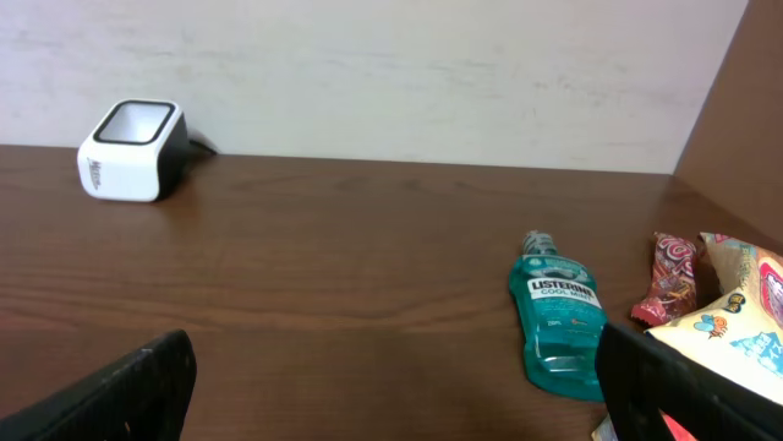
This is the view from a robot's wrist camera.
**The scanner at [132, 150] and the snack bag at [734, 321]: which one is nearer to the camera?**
The snack bag

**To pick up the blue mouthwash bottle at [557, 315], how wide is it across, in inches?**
Approximately 2.6 inches

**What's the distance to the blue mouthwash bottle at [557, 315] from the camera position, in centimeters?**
Approximately 30.5 centimeters

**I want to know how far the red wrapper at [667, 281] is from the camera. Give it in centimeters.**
Approximately 38.5 centimeters

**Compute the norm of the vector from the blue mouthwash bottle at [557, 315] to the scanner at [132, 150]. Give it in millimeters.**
Approximately 464 millimeters

